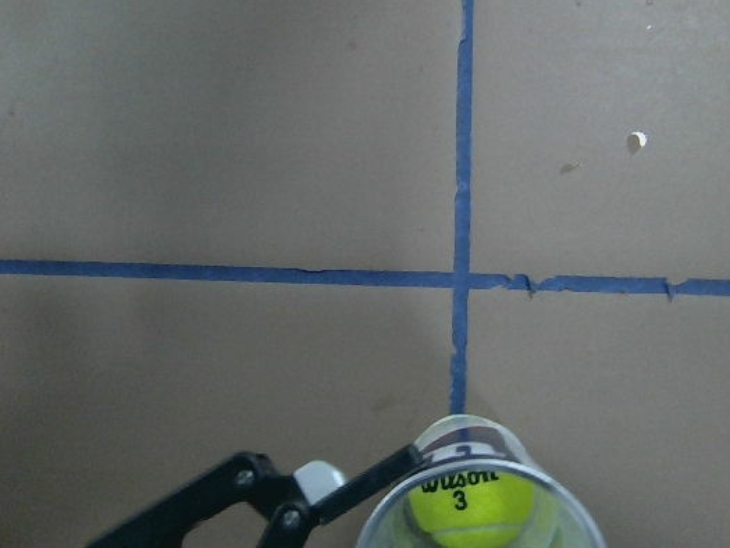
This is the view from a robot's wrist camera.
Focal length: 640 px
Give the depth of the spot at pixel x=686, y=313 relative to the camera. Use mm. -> around 385mm
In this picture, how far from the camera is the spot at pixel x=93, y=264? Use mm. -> around 445mm
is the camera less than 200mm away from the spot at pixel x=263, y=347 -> no
